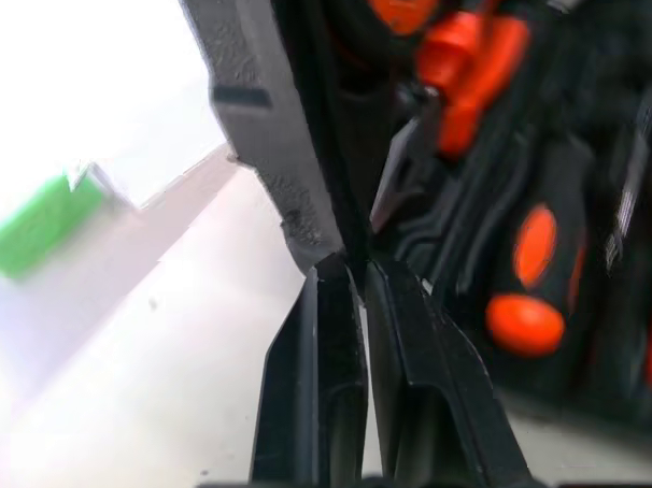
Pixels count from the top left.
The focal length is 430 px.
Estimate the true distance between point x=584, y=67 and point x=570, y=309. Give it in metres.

approx. 0.117 m

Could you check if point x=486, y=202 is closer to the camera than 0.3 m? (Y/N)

Y

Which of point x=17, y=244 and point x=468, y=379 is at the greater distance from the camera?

point x=17, y=244

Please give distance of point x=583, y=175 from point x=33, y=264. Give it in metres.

approx. 0.372 m

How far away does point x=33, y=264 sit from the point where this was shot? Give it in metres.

approx. 0.331 m

